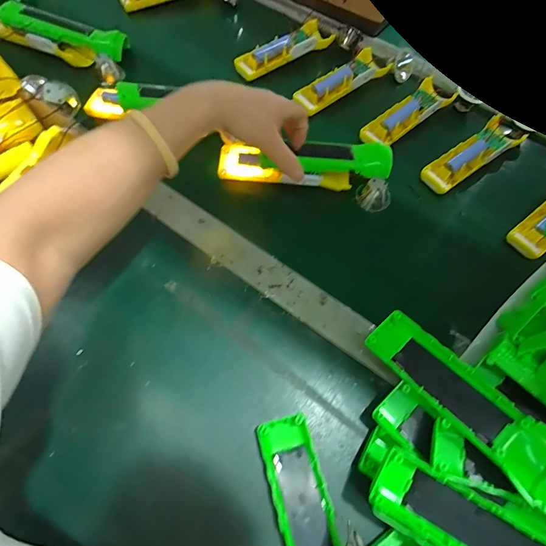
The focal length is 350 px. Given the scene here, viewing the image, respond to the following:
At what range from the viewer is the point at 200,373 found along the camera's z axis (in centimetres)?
34.2

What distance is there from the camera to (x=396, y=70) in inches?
21.34

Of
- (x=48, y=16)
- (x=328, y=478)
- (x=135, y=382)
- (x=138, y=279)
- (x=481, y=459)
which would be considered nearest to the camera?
(x=481, y=459)

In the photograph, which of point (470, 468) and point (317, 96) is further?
point (317, 96)

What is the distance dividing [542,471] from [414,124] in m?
0.416

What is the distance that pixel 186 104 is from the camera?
0.309 m

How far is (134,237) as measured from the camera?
0.381 metres

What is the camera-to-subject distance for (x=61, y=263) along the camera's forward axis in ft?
0.877

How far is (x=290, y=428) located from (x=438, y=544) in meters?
0.133

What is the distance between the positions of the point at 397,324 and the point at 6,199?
319 mm

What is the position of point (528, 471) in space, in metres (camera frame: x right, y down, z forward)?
(0.188, 0.146, 0.260)

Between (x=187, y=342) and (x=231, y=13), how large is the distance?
60.1cm

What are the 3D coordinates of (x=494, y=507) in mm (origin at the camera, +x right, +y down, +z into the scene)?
(151, 161, 241)

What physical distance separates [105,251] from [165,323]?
0.330ft

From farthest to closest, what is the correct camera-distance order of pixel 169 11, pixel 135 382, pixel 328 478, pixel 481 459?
pixel 169 11
pixel 135 382
pixel 328 478
pixel 481 459

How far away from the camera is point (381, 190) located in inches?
17.03

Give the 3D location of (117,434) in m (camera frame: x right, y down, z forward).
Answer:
(-0.138, 0.144, 0.314)

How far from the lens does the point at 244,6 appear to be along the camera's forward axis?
2.393ft

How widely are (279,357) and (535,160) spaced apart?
464mm

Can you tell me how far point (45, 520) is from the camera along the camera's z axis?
0.279 m

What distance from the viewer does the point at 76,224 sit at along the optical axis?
26.9 centimetres

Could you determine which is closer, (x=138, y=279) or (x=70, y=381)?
(x=70, y=381)

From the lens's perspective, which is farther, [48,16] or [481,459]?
[48,16]
